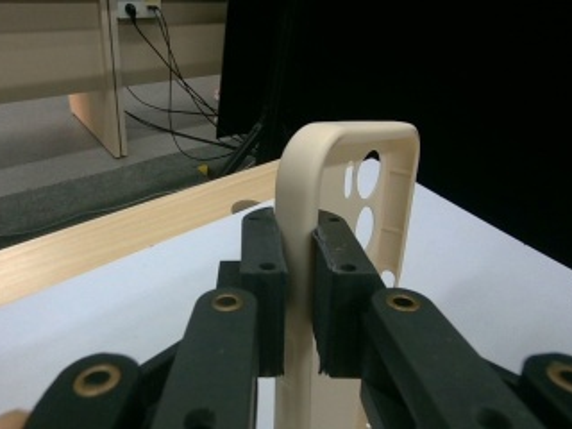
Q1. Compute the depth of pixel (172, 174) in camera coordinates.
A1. 169.7 cm

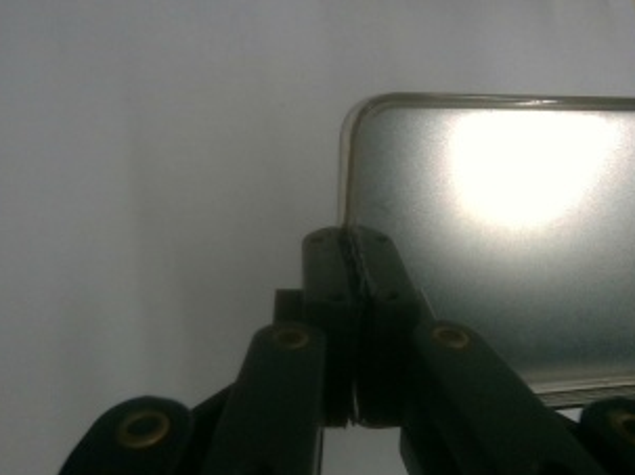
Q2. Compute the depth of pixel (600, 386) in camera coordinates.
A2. 12.5 cm

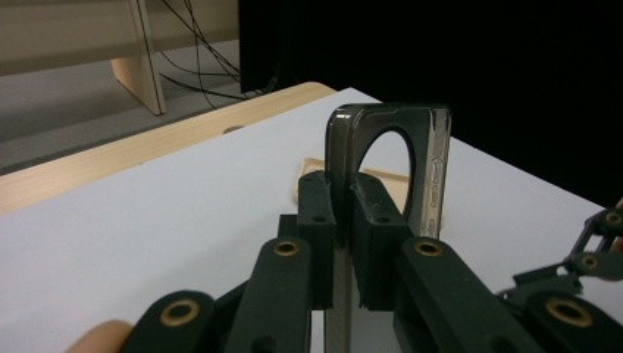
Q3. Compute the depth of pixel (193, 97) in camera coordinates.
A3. 185.9 cm

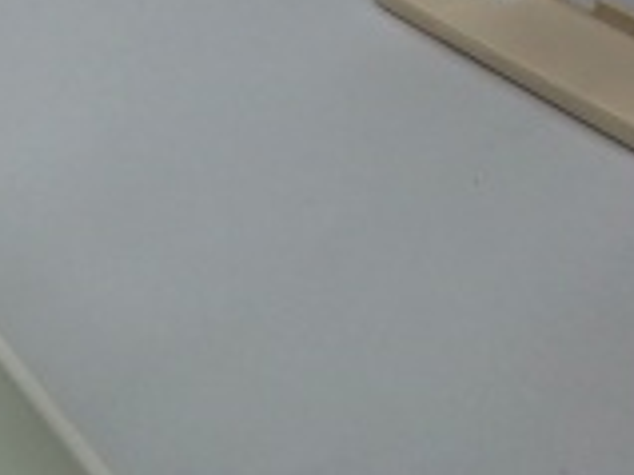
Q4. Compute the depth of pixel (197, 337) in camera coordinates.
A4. 26.6 cm

